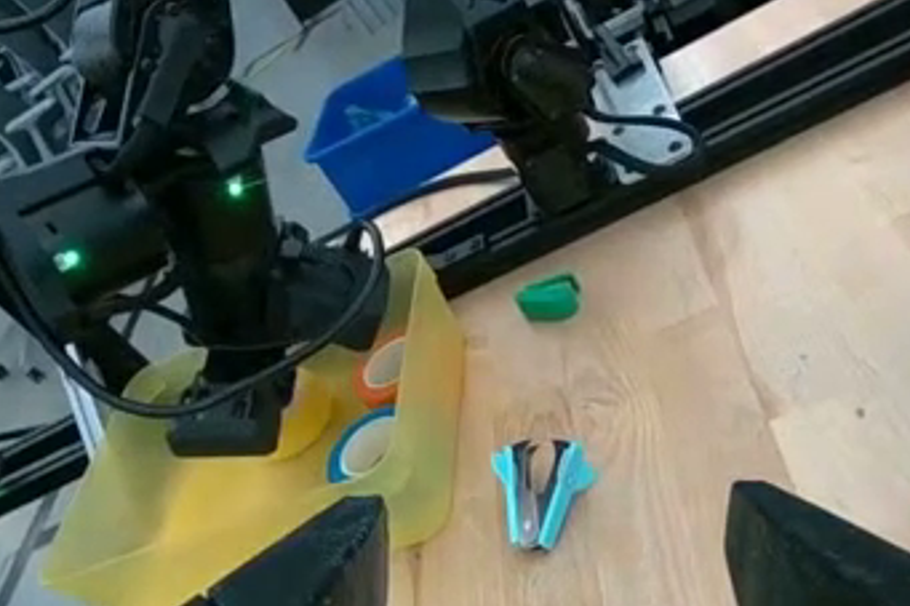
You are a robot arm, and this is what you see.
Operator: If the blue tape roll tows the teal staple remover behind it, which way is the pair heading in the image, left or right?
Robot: Left.
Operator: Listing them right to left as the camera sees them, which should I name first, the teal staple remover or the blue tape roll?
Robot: The teal staple remover.
